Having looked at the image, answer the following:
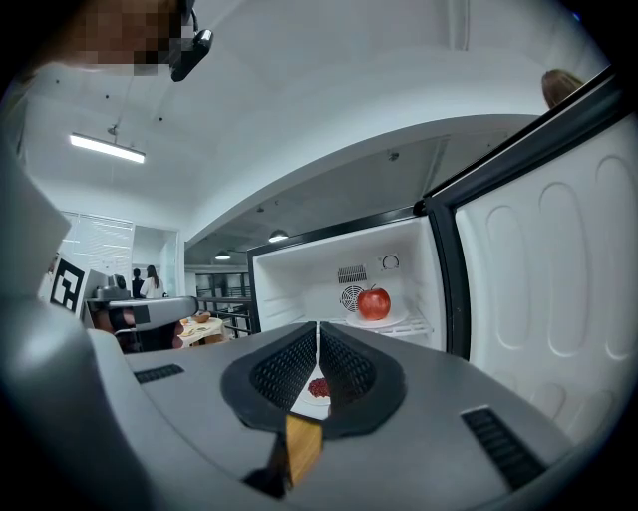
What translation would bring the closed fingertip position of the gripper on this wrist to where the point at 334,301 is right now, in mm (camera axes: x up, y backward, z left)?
(-107, -362, -53)

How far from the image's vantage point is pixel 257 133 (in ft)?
5.550

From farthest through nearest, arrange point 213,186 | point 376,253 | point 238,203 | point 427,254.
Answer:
point 213,186 → point 238,203 → point 376,253 → point 427,254

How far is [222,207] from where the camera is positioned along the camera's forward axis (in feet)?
6.199

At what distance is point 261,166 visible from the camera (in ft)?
5.092

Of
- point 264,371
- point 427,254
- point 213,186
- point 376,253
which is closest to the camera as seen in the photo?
point 264,371

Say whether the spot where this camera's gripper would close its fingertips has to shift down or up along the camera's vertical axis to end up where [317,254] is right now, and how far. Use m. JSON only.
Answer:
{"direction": "up", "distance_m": 0.048}

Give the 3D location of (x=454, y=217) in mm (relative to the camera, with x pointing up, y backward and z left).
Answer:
(40, -137, -153)

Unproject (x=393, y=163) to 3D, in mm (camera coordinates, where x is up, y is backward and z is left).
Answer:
(1696, -2475, -1396)

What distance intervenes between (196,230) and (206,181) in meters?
0.955

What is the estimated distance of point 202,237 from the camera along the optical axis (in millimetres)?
2456

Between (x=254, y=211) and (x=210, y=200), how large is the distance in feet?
4.976

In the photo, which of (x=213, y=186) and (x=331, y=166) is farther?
(x=213, y=186)

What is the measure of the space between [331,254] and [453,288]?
276 millimetres

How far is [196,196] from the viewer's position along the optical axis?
251.0cm

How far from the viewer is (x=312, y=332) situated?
0.102 metres

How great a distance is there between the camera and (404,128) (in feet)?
2.872

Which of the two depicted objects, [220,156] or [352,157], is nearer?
[352,157]

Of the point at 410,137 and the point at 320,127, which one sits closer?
the point at 410,137

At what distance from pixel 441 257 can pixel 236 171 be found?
2.405 m

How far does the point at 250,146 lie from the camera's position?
1.728m

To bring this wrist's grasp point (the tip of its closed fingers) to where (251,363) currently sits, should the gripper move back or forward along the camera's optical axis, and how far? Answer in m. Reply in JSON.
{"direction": "back", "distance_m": 0.055}

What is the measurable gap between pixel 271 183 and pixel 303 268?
1289 millimetres

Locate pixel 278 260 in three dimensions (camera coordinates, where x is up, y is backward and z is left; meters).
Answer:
(-0.023, -0.371, 0.105)

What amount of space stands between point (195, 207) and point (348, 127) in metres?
3.080

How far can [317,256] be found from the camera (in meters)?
0.394

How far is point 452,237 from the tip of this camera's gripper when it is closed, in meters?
0.180
